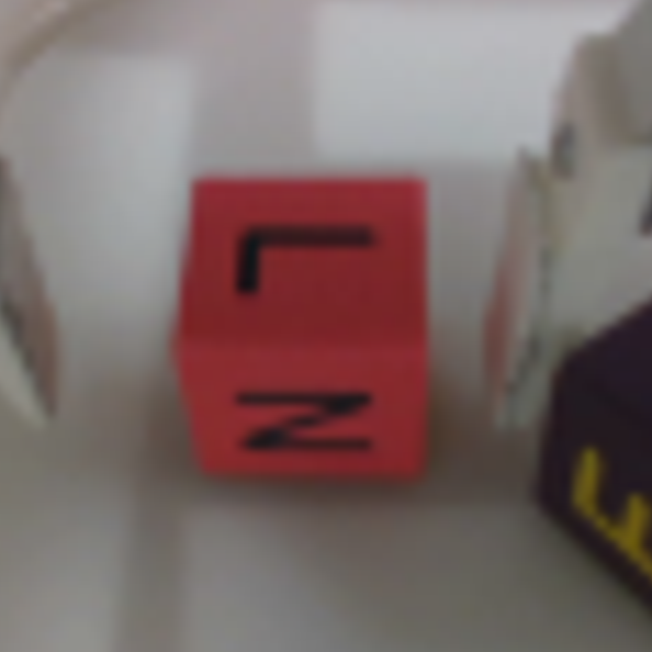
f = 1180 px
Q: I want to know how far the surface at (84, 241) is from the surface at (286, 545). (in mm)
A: 74 millimetres or so.
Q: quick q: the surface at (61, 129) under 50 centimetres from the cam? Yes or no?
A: yes
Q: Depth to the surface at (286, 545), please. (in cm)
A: Its depth is about 18.2 centimetres.
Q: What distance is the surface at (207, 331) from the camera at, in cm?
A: 16.1 centimetres, roughly.
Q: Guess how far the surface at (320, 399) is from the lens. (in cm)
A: Roughly 16.9 centimetres.
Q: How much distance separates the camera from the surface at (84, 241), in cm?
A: Roughly 22.1 centimetres from the viewpoint.
